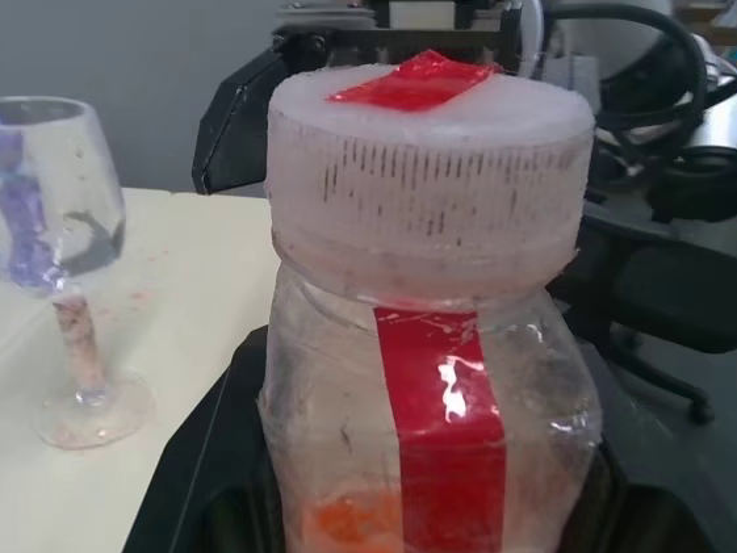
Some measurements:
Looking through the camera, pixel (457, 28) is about 15 centimeters away.
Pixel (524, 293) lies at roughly 6 centimeters from the camera.
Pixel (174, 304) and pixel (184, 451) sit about 37 centimeters from each other.
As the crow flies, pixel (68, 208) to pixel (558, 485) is 22 centimeters.
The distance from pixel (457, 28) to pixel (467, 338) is 12 centimeters.
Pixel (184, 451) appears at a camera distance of 6 centimeters.
